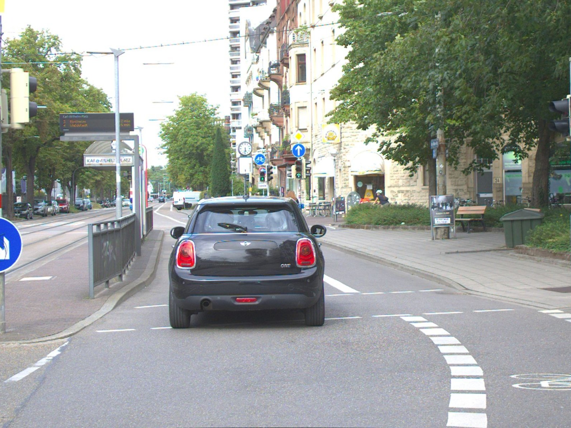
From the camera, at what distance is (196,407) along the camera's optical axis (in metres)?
8.54

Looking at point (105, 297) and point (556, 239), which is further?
point (556, 239)

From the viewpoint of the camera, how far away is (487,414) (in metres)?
8.35

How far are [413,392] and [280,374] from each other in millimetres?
1393

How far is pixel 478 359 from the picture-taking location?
10.8m

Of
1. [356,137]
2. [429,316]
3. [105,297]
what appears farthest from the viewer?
[356,137]

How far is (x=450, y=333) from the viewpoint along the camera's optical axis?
41.6 feet

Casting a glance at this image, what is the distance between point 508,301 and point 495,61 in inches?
363

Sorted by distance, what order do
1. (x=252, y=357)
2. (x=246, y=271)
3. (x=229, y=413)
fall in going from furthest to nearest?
(x=246, y=271) > (x=252, y=357) > (x=229, y=413)

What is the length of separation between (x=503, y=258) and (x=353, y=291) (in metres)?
6.77

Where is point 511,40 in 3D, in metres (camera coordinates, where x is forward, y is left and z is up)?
(24.50, -4.52, 3.46)

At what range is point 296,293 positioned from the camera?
12.5 m

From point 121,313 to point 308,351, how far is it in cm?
459

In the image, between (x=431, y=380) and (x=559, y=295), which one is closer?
(x=431, y=380)

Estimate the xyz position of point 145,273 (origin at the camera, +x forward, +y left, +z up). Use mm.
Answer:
(21158, 2429, -1027)

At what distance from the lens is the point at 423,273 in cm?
2400

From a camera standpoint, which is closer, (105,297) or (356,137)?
(105,297)

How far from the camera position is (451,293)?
19.4 meters

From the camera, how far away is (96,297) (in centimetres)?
1658

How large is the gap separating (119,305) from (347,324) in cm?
379

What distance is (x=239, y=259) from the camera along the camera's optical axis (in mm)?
12574

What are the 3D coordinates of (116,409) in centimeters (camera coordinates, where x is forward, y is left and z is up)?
(855, 118, -136)

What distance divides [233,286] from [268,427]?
459cm
